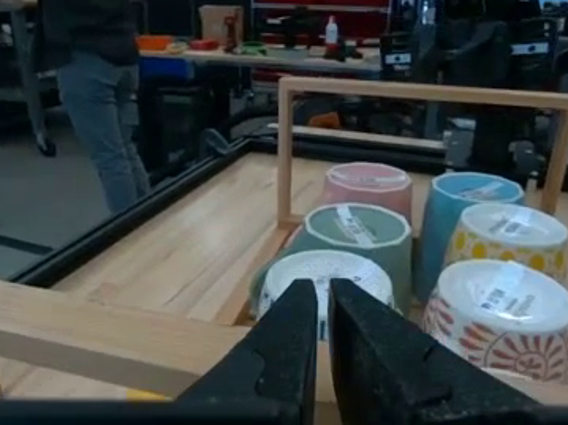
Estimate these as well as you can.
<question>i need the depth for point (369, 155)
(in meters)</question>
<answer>0.838 m</answer>
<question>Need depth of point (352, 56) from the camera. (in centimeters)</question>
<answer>286.6 cm</answer>
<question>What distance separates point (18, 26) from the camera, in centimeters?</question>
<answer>337.2 cm</answer>
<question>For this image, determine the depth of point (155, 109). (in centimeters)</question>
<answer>304.6 cm</answer>
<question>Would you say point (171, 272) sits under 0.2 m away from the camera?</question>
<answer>Nope</answer>
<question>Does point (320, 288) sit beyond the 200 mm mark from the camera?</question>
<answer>Yep</answer>
